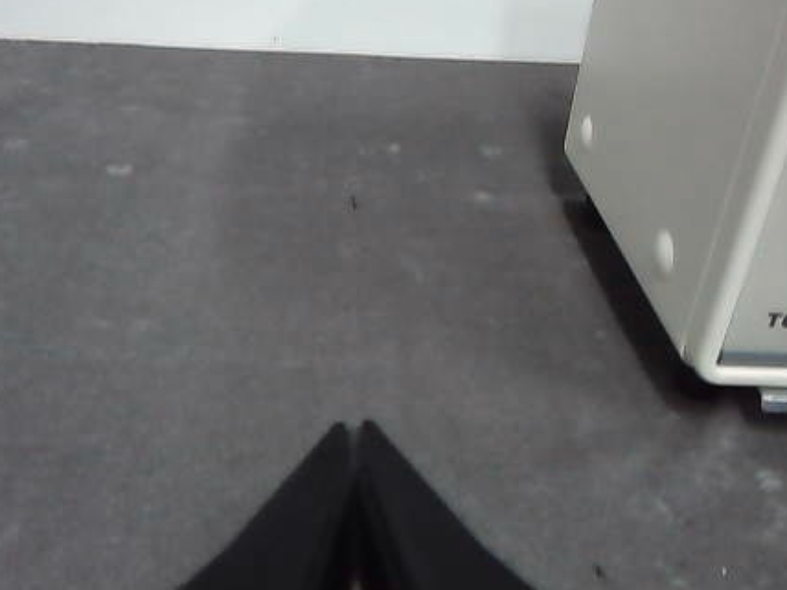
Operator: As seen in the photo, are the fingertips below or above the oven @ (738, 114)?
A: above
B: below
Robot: B
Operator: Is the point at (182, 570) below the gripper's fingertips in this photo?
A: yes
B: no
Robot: A
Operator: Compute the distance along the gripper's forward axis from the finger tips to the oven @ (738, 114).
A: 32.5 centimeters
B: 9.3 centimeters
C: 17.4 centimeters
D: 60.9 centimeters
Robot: C
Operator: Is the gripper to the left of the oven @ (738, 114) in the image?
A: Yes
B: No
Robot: A
